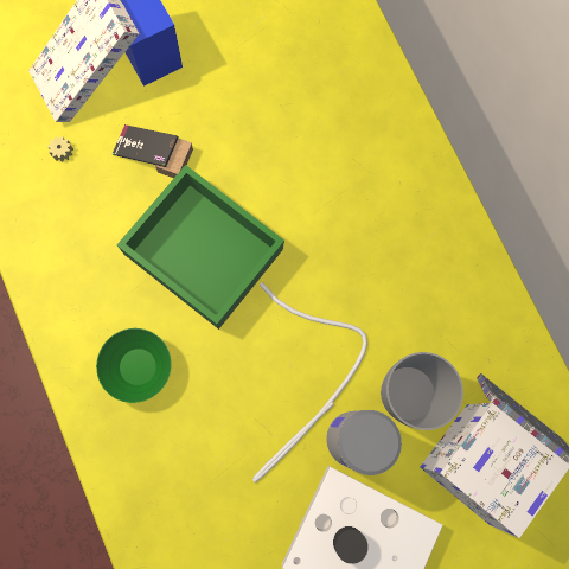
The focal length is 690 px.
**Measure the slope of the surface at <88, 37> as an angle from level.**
44°

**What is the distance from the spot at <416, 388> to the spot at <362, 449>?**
0.161 meters

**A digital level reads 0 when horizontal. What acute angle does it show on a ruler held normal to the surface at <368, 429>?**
90°

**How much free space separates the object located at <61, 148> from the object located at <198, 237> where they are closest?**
0.136 meters

